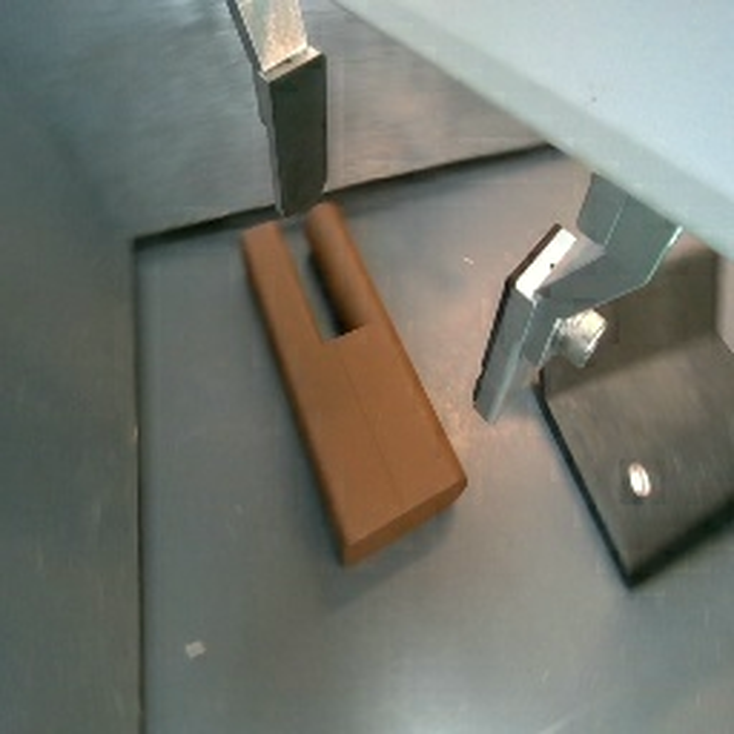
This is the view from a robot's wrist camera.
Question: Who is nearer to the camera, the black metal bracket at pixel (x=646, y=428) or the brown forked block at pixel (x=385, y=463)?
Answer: brown forked block

